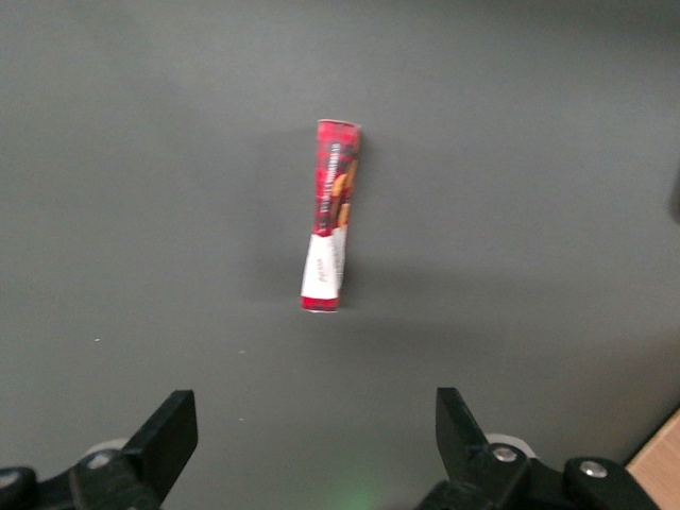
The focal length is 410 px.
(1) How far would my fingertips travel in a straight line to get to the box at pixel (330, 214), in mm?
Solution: 297 mm.
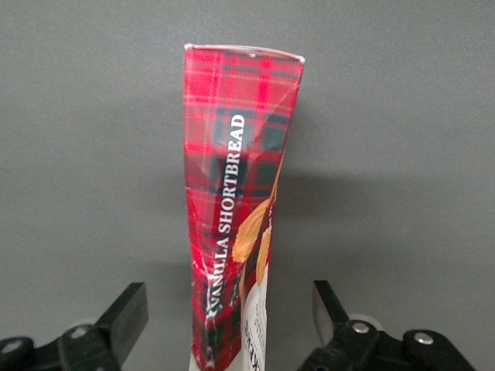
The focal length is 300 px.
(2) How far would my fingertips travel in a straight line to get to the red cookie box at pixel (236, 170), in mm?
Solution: 84 mm.
